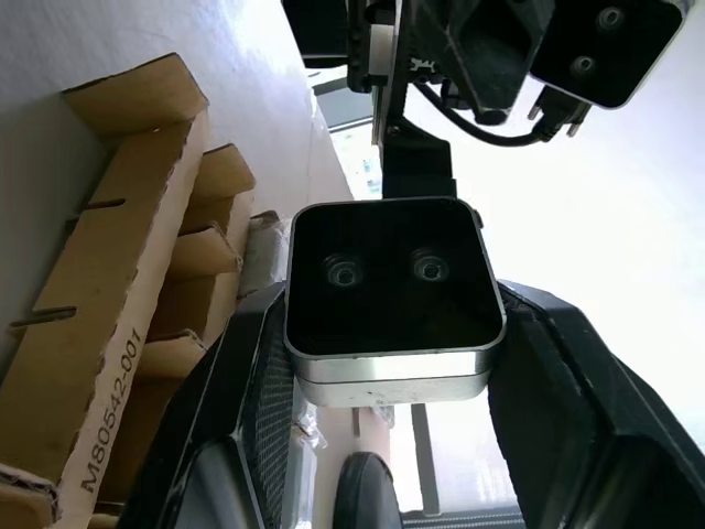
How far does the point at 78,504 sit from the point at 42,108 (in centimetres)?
14.6

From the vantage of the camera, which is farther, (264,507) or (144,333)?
(144,333)

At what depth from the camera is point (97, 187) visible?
178mm

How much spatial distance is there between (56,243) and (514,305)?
0.161 metres

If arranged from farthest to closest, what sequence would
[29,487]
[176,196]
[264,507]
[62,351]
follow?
[176,196] > [62,351] > [29,487] > [264,507]

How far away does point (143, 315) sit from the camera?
0.460 feet

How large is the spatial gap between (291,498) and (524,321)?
17.0cm

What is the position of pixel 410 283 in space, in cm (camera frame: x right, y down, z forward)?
(1.4, 0.5, 9.2)

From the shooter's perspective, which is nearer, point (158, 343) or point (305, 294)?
point (305, 294)

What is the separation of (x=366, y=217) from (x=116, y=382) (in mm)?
84

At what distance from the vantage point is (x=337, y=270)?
0.096 meters

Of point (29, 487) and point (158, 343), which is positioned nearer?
point (29, 487)

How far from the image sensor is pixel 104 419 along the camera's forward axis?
0.113 metres

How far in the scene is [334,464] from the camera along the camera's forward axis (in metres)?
0.392

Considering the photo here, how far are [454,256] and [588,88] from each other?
0.324 feet

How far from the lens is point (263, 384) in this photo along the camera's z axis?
2.64 inches

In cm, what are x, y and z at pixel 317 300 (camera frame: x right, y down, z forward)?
(-0.6, 0.8, 9.0)

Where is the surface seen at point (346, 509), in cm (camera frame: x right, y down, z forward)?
(0.1, 21.1, 36.9)

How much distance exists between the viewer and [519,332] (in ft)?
0.249

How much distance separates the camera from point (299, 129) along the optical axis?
522 mm

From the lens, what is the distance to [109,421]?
0.115m

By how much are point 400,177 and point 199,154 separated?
0.102 m

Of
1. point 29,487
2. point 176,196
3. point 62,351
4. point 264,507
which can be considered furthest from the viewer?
point 176,196
